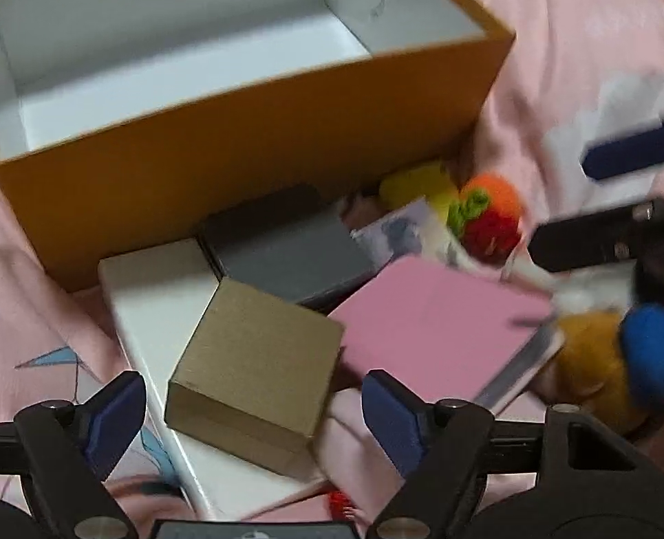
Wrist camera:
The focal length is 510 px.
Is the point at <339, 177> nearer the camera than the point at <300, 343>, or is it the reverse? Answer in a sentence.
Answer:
Depth-wise, of the point at <339, 177> and the point at <300, 343>, the nearer is the point at <300, 343>.
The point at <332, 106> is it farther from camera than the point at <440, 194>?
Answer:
nope
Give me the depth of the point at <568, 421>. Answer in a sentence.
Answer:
The range from the camera to the point at <568, 421> is 9 cm.
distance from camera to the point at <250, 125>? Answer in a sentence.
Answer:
From where the picture was taken, the point at <250, 125> is about 24 cm away.
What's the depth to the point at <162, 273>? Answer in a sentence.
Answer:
The camera sees the point at <162, 273> at a depth of 27 cm.
